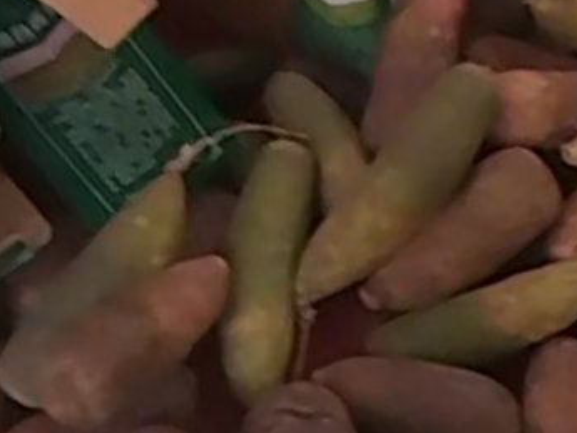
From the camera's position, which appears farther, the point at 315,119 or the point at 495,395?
the point at 315,119

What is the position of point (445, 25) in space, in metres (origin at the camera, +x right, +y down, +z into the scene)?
(0.130, -0.159, 0.908)

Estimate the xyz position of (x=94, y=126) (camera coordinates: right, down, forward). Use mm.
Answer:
(-138, -65, 808)

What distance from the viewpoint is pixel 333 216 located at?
0.833m

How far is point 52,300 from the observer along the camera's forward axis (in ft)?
2.648

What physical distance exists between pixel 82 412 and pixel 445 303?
284 millimetres

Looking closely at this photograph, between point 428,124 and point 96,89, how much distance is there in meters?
0.238

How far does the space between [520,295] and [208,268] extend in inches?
9.08

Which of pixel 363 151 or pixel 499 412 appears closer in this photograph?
pixel 499 412

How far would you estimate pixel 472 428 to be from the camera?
2.561 ft

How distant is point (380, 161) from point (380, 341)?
14.4 centimetres

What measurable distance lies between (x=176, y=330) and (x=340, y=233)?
0.143 metres

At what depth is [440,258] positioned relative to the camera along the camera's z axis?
823 mm

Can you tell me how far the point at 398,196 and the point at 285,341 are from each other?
0.139m

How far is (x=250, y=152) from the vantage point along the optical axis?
88.4 centimetres

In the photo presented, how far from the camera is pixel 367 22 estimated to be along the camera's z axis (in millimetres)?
990

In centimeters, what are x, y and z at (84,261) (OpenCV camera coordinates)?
(-14.3, 3.2, 80.0)

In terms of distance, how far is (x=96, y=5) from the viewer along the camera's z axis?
0.691 meters

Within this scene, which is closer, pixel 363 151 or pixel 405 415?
pixel 405 415

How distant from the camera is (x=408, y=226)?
0.815 metres

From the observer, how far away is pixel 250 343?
0.826 m
